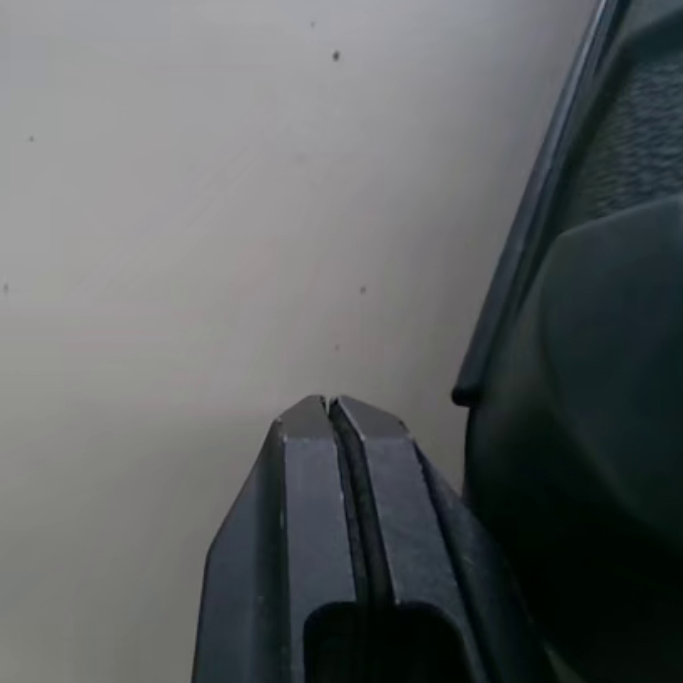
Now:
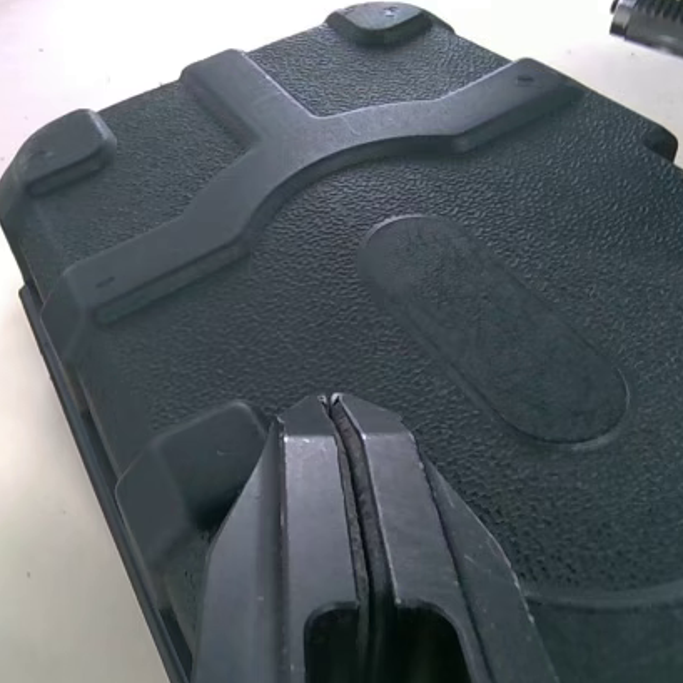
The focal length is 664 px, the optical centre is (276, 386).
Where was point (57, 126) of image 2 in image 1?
out of view
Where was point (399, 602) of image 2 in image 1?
on the gripper
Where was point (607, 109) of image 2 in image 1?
out of view
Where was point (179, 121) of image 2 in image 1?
out of view
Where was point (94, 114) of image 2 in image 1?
out of view
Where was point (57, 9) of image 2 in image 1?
out of view
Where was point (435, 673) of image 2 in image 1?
on the gripper
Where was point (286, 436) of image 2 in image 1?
on the gripper
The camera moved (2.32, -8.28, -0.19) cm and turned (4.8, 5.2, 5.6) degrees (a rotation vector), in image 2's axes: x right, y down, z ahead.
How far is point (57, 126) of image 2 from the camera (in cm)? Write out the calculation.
In image 1: out of view, so can't triangulate
Depth ≈ 17.3 cm
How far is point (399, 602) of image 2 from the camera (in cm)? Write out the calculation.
In image 1: it moves with the camera, so can't triangulate
Depth ≈ 5.9 cm
